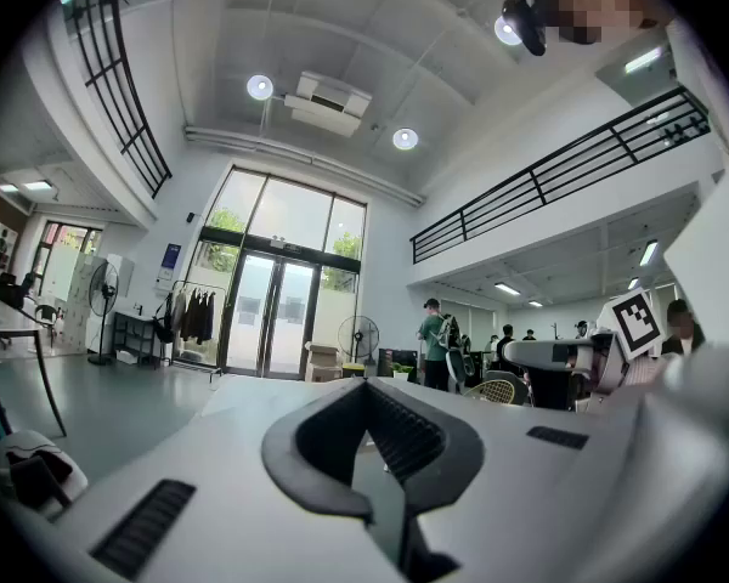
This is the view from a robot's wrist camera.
[request] Which is nearer to us in this shot, the spot at pixel x=271, y=293 or the spot at pixel x=395, y=300?
[reply] the spot at pixel x=271, y=293
[request] Estimate how far from the lens the spot at pixel x=333, y=286 is.
[reply] around 393 centimetres
[request] What is the distance between the camera and the spot at pixel x=308, y=193?
[reply] around 406 centimetres
[request] How far would I have to move to get from the spot at pixel x=308, y=193 to the spot at pixel x=333, y=286 in a straight line?
[reply] around 238 centimetres
[request] Estimate the true distance between the spot at pixel x=413, y=277 and the spot at pixel x=395, y=300.
[reply] around 69 centimetres
[request] Along the viewing direction, how far away is the spot at pixel x=413, y=277?
[reply] around 418 centimetres
